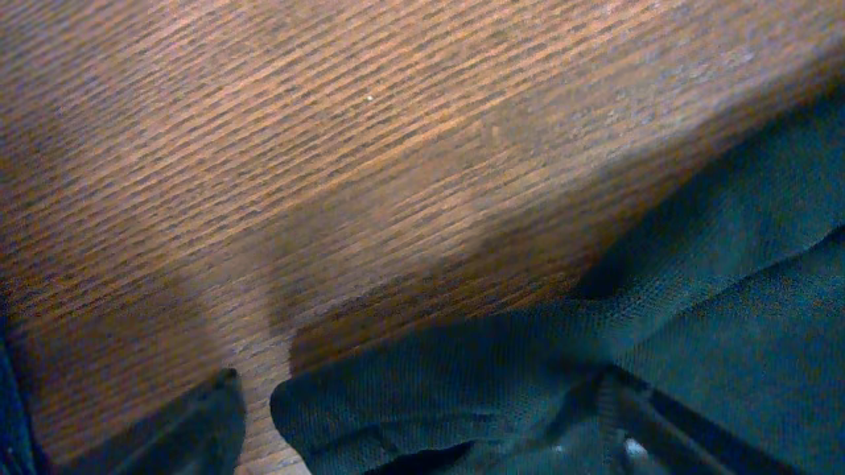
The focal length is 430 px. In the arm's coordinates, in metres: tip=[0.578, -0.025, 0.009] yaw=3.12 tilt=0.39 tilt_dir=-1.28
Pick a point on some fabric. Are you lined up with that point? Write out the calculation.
Fabric: at (705, 309)
Going straight down, the gripper lands at: (420, 388)
Offset right in the image ≈ 0.063 m
Offset up in the image ≈ 0.018 m
Image right, in the arm's axes = (cos(yaw), sin(yaw)) = (cos(3.12), sin(3.12)) = (-1.000, 0.022)
Image up, in the arm's axes = (-sin(yaw), cos(yaw)) = (-0.022, -1.000)
Move = offset right × image right + offset up × image up = 0.063 × (-1.000, 0.022) + 0.018 × (-0.022, -1.000) = (-0.063, -0.017) m
Target = tip + move = (0.578, -0.025) + (-0.063, -0.017) = (0.515, -0.042) m
Length of the move = √((-0.063)² + (-0.017)²) = 0.065 m
Lined up (within 0.02 m)? 0.065 ≥ 0.02, so no
